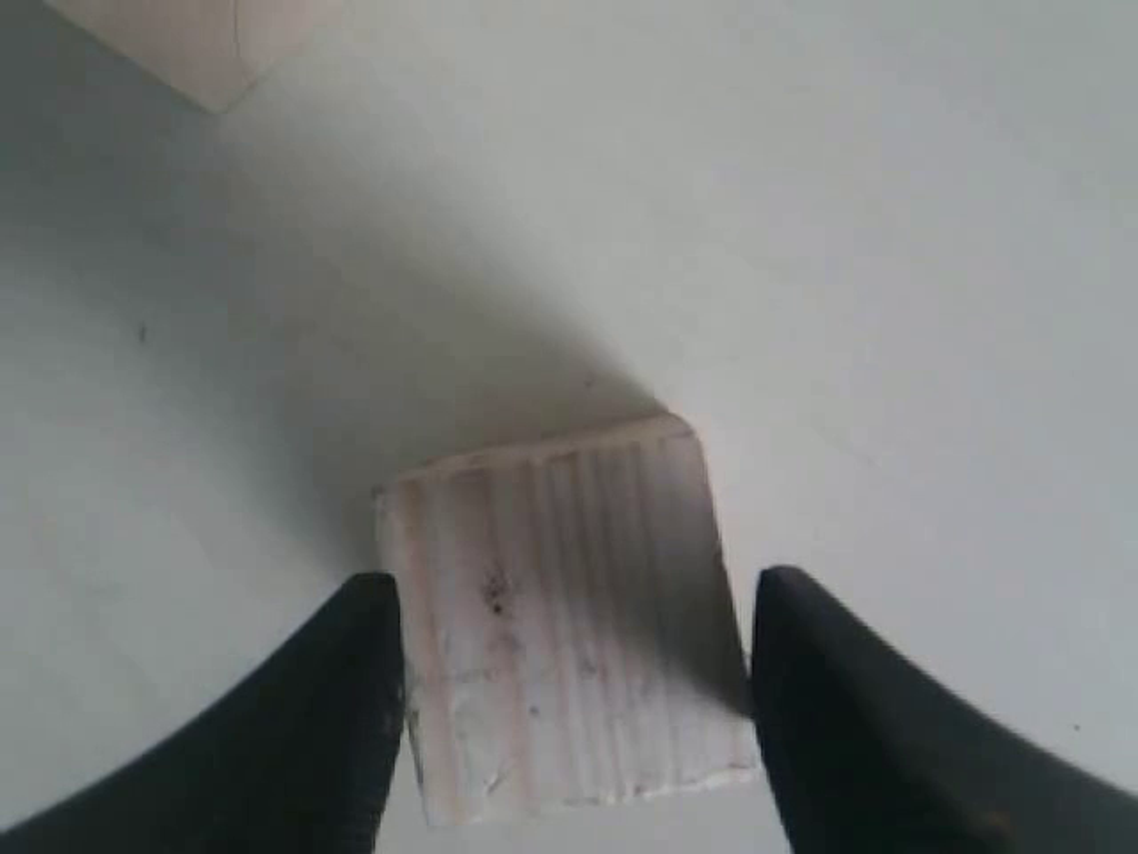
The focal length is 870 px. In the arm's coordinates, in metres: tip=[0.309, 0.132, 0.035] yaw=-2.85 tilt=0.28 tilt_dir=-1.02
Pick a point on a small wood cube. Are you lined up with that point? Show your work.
Small wood cube: at (559, 625)
Going straight down, the gripper lands at: (580, 622)
Gap right in the picture ~ -0.003 m
Gap up in the picture ~ -0.001 m
Picture right, in the arm's axes = (cos(yaw), sin(yaw)) = (cos(-2.85), sin(-2.85)) = (-0.958, -0.287)
Picture up, in the arm's axes = (-sin(yaw), cos(yaw)) = (0.287, -0.958)
Move = gap right * picture right + gap up * picture up = -0.003 * (-0.958, -0.287) + (-0.001) * (0.287, -0.958) = (0.003, 0.002) m
Target = tip + move = (0.309, 0.132) + (0.003, 0.002) = (0.312, 0.134) m
Distance to move = sqrt(0.003**2 + 0.002**2) = 0.004 m
Lined up (within 0.02 m)? 0.004 < 0.02, so yes
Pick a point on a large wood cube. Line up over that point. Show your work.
Large wood cube: at (198, 36)
Going straight down, the gripper lands at: (580, 622)
Gap right in the picture ~ -0.070 m
Gap up in the picture ~ 0.091 m
Picture right, in the arm's axes = (cos(yaw), sin(yaw)) = (cos(-2.85), sin(-2.85)) = (-0.958, -0.287)
Picture up, in the arm's axes = (-sin(yaw), cos(yaw)) = (0.287, -0.958)
Move = gap right * picture right + gap up * picture up = -0.070 * (-0.958, -0.287) + 0.091 * (0.287, -0.958) = (0.093, -0.067) m
Target = tip + move = (0.309, 0.132) + (0.093, -0.067) = (0.402, 0.065) m
Distance to move = sqrt(0.093**2 + (-0.067)**2) = 0.115 m
Already lined up (within 0.02 m)? 0.115 >= 0.02, so no
